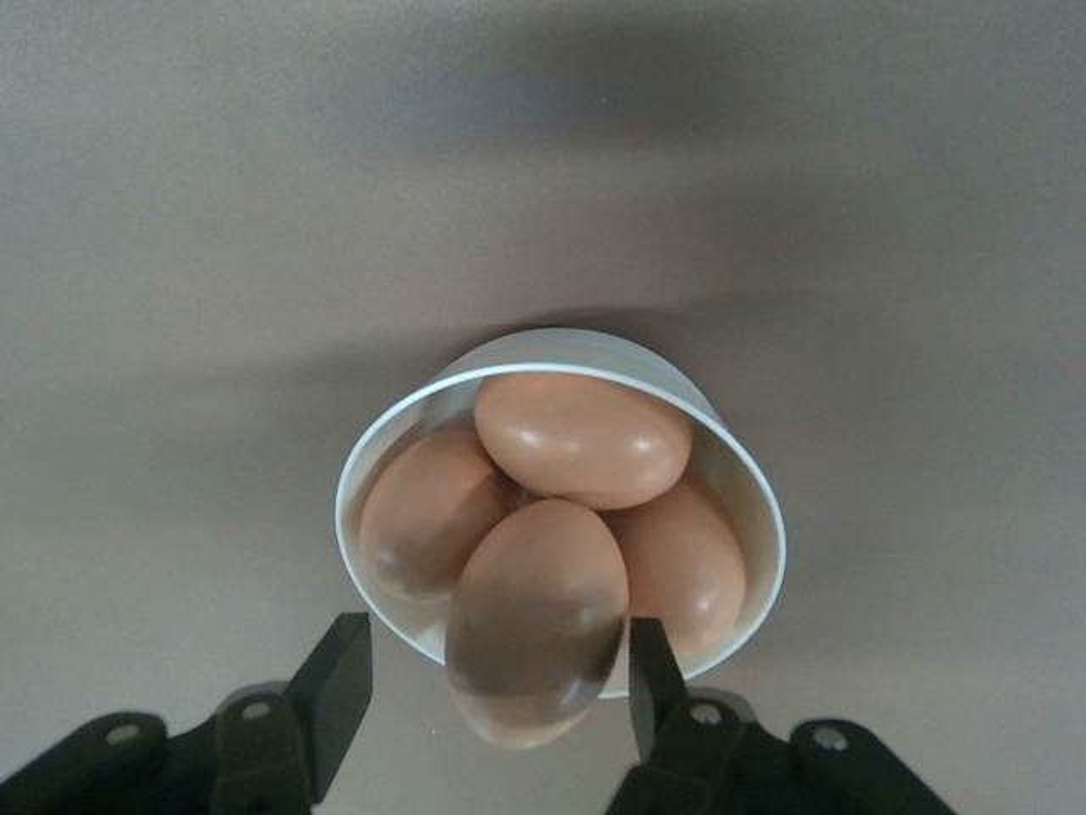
Question: How far does the top egg extend at its longest, in m? Roughly is fine. Just the number.
Answer: 0.06

Question: Is the top egg small enough across to fit a 0.019 m opening?
Answer: no

